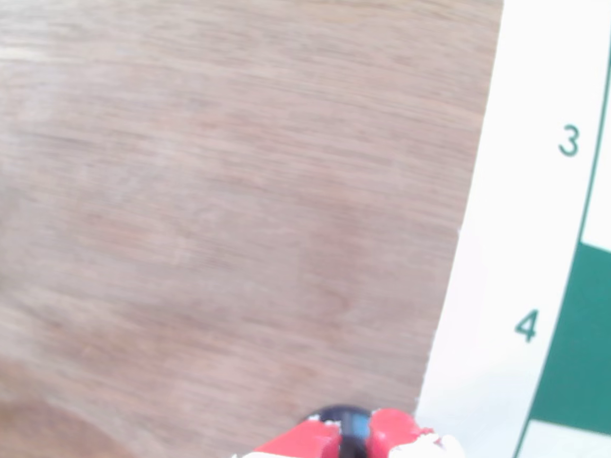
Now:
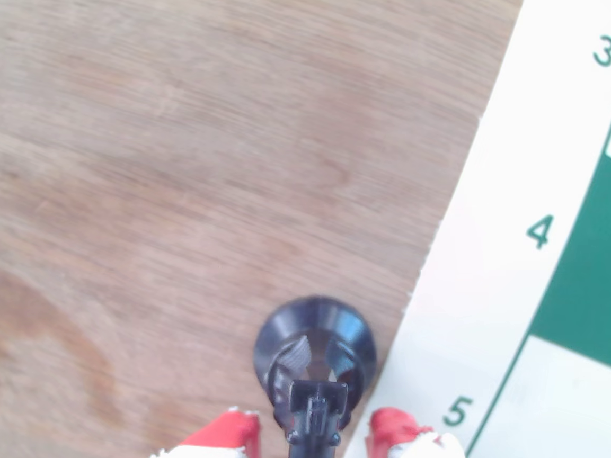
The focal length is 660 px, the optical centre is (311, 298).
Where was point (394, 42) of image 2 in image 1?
[372, 173]
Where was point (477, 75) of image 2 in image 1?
[452, 191]
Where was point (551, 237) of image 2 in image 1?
[538, 329]
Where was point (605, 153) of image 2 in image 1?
[581, 241]
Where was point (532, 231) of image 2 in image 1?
[520, 327]
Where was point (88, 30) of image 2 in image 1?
[102, 192]
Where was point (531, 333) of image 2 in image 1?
[531, 418]
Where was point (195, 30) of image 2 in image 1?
[196, 184]
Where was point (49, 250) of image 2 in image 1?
[98, 389]
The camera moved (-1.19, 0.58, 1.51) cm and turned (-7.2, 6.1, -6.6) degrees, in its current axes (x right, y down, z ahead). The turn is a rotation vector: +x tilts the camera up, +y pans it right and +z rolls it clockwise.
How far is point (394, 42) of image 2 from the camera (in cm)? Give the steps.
Match in image 1: (372, 173)
Lens distortion: too large to triangulate
Depth by eye ~ 10.4 cm
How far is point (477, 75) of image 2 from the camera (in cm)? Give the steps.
Match in image 1: (452, 191)
Lens distortion: too large to triangulate
Depth by eye ~ 10.5 cm
